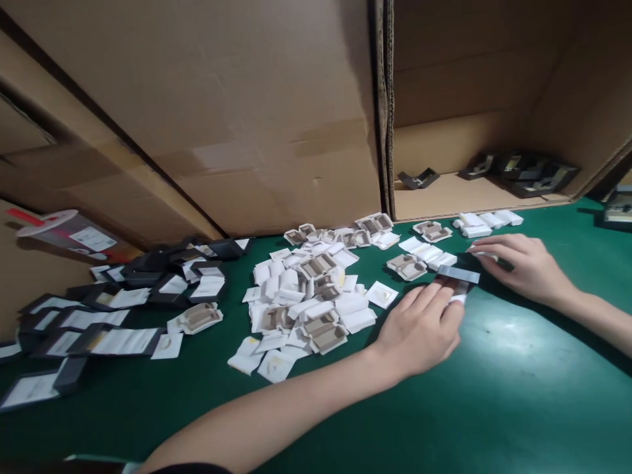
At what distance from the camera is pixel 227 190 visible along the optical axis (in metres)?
0.408

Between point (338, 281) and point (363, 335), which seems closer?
point (363, 335)

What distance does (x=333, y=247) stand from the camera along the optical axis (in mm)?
383

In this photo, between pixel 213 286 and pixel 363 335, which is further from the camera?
pixel 213 286

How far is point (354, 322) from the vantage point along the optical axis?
0.901 ft

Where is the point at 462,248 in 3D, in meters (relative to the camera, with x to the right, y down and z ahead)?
(0.249, 0.027, 0.325)

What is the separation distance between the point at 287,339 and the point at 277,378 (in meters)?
0.053

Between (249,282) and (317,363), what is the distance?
0.212 metres

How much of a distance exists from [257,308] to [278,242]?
0.618 feet

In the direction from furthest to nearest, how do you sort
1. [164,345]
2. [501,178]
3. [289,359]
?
1. [501,178]
2. [164,345]
3. [289,359]

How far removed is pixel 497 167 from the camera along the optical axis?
43.9 centimetres

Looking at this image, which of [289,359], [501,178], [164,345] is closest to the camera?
[289,359]

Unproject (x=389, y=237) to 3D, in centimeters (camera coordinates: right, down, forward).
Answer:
(14.6, 0.2, 39.4)

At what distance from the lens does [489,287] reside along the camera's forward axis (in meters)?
0.270

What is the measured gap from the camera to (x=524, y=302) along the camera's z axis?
24.2 centimetres

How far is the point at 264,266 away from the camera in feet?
1.327

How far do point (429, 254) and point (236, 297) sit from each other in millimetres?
352

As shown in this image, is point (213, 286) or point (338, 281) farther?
point (213, 286)

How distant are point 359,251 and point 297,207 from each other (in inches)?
6.51

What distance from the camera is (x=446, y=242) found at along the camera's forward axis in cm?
35.1

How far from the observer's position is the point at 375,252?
0.379 meters

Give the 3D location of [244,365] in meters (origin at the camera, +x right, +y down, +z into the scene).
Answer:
(-0.092, 0.225, 0.286)

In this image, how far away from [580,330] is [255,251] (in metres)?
0.510
